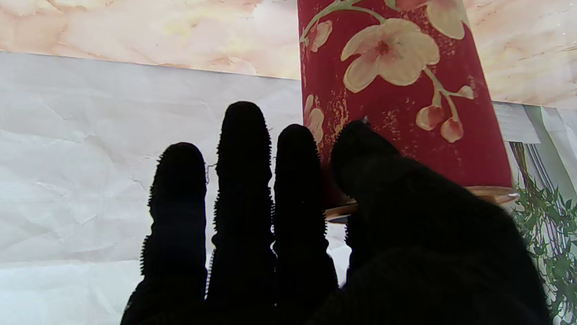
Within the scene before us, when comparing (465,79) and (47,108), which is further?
(47,108)

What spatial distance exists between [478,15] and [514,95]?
1.043 feet

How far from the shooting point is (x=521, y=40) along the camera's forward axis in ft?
1.13

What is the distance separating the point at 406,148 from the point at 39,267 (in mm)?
324

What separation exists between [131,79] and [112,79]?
0.02 metres

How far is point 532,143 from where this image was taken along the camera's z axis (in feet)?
2.00

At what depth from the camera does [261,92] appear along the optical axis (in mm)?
388

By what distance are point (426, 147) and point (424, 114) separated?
0.50 inches

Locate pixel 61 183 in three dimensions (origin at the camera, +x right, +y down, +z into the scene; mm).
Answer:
(-228, 21, 275)

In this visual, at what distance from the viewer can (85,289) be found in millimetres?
256

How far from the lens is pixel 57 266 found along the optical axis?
0.833 feet

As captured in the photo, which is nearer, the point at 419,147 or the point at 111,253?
the point at 419,147

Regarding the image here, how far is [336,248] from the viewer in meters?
0.38

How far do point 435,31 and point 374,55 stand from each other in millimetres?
26

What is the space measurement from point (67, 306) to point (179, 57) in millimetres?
273

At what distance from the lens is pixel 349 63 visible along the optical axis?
0.393ft

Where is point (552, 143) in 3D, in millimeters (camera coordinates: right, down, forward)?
(603, -43, 640)

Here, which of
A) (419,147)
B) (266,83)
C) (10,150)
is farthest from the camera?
(266,83)

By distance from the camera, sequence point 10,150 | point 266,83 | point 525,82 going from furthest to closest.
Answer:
1. point 525,82
2. point 266,83
3. point 10,150

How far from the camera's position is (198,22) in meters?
0.27

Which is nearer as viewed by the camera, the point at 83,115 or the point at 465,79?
the point at 465,79

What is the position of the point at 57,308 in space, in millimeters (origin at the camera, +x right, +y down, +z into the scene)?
(-208, 131, 244)

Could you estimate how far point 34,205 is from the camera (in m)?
0.26
